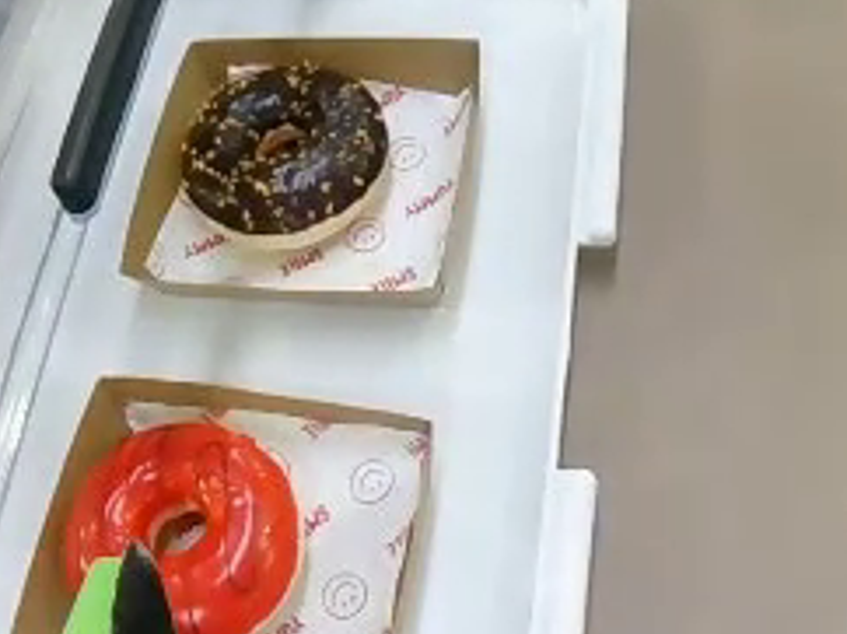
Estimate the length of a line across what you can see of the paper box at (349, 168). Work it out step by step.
Physical size: about 14.3 cm
Opposite edges: (148, 160), (470, 173)
Apparent size = sqrt((470 - 148)^2 + (173 - 160)^2) = 322 px
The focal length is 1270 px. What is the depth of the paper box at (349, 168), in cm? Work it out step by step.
Depth = focal length * physical size / apparent size = 1270 * 14.3 / 322 = 56.4 cm
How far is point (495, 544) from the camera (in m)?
0.460
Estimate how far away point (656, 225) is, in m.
0.550
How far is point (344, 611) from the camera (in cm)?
44.1
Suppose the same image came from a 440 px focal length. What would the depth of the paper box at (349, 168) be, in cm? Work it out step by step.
Depth = focal length * physical size / apparent size = 440 * 14.3 / 322 = 19.5 cm
